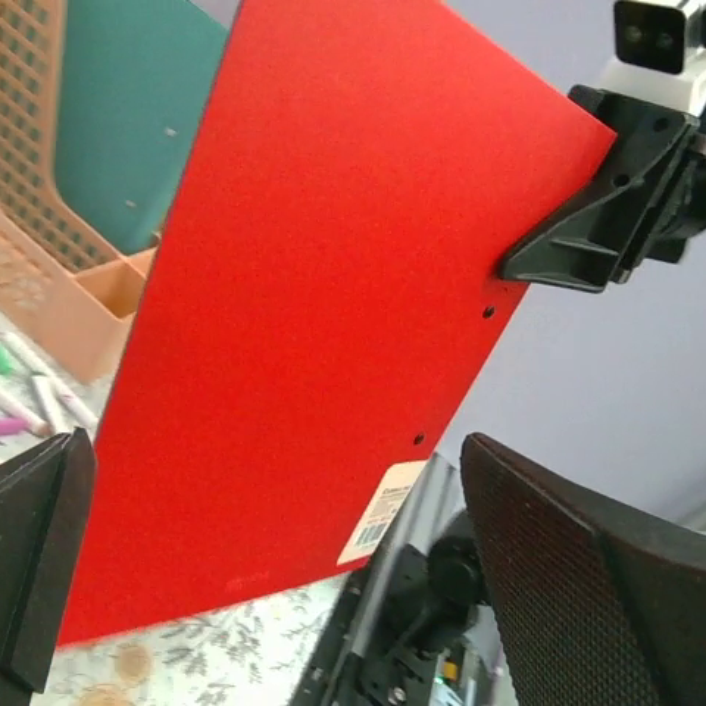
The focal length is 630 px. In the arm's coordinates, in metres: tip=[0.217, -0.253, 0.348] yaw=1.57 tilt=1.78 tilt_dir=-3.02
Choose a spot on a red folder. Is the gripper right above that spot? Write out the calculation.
Red folder: pixel (390, 150)
Where the gripper would land: below the picture
Gap right in the picture ≈ 0.028 m
Gap up in the picture ≈ 0.143 m
Picture right, in the arm's axes = (cos(yaw), sin(yaw)) = (cos(1.57), sin(1.57)) = (0.001, 1.000)
Picture up, in the arm's axes = (-sin(yaw), cos(yaw)) = (-1.000, 0.001)
Move = gap right · picture right + gap up · picture up = 0.028 · (0.001, 1.000) + 0.143 · (-1.000, 0.001) = (-0.143, 0.028) m
Goal = tip + move = (0.217, -0.253) + (-0.143, 0.028) = (0.074, -0.225) m
Distance to move = √((-0.143)² + 0.028²) = 0.146 m
Lined up (within 0.02 m)? 0.146 ≥ 0.02, so no
